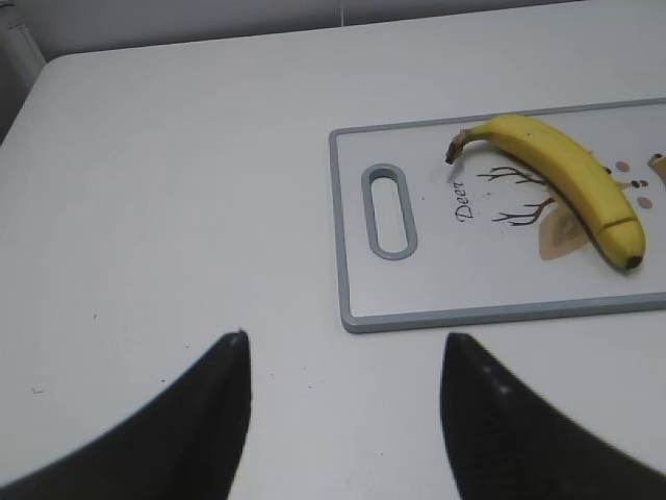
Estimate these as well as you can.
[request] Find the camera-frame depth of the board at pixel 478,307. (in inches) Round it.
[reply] 15
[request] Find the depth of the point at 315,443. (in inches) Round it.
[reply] 13
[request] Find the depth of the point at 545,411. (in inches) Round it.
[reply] 3
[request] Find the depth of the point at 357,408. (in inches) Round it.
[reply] 13
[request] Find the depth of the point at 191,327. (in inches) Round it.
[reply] 16
